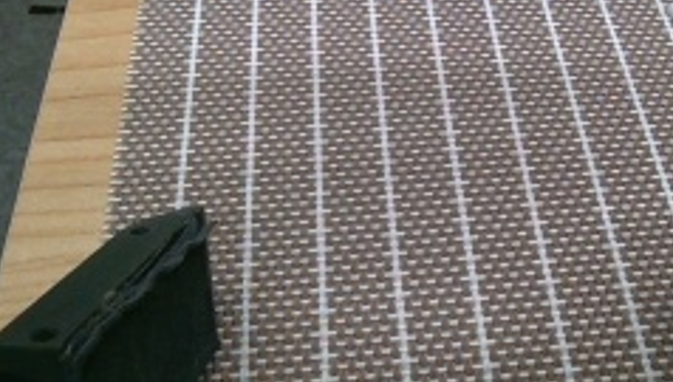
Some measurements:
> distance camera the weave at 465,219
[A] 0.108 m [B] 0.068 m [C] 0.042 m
A
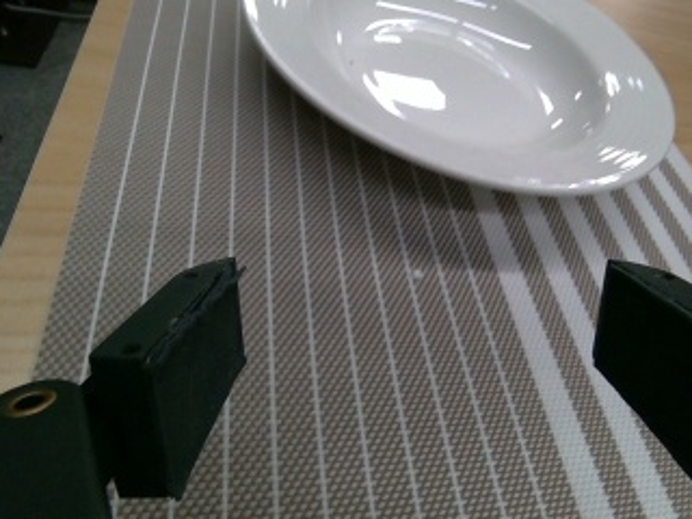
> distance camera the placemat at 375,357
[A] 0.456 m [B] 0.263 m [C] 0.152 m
C
